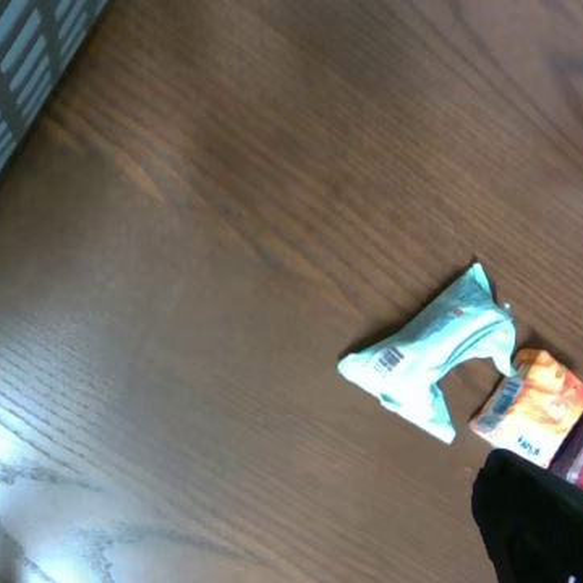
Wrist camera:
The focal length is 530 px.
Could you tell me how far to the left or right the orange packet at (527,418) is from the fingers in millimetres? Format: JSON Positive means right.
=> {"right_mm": 212}
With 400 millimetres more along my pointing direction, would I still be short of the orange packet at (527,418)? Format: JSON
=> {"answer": false}
